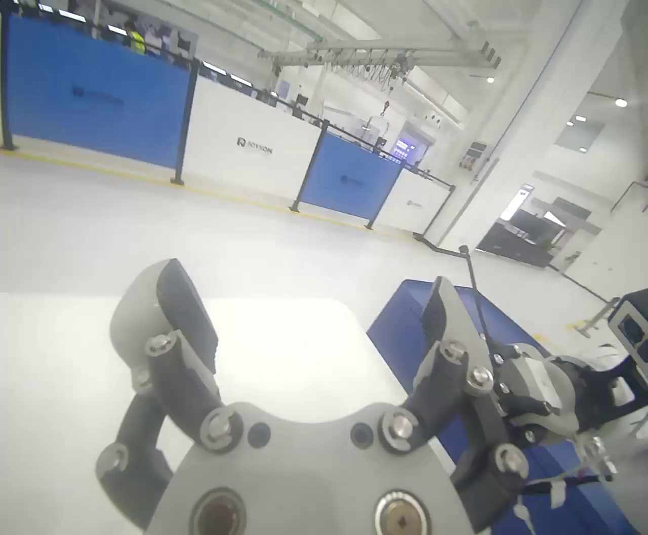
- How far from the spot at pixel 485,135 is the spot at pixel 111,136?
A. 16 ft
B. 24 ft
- A.
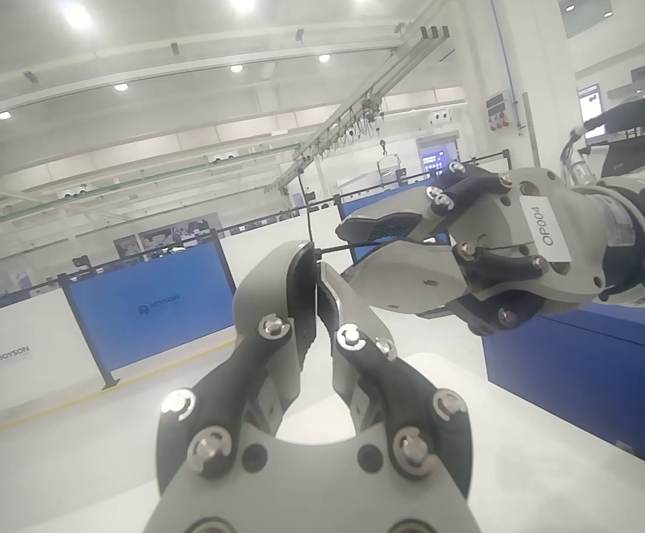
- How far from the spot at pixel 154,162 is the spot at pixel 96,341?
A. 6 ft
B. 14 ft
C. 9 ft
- B.
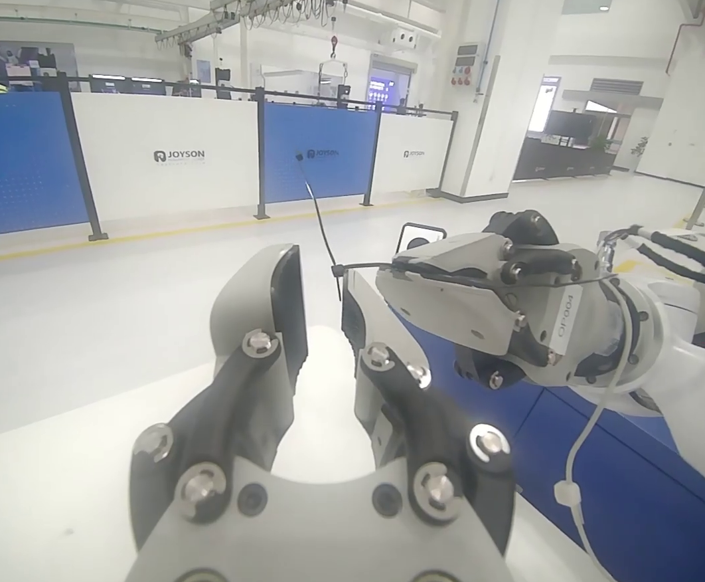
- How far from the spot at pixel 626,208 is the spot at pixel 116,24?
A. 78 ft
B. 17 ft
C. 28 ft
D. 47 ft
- C.
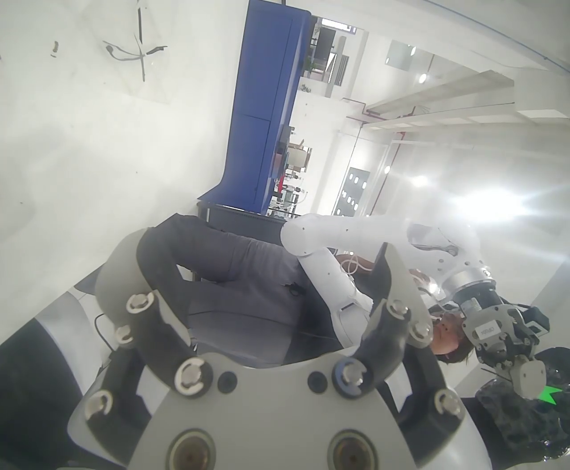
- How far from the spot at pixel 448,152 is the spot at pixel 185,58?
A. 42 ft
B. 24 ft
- B.
